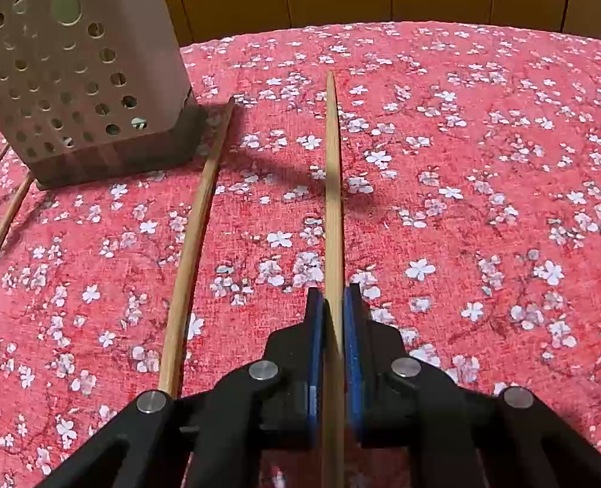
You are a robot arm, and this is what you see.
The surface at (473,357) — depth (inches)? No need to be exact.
I'd estimate 4 in.

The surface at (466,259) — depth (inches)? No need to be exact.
I'd estimate 5 in.

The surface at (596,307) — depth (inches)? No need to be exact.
I'd estimate 4 in.

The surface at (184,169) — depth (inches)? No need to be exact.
I'd estimate 8 in.

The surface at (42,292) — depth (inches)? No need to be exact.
I'd estimate 6 in.

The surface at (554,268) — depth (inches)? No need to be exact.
I'd estimate 5 in.

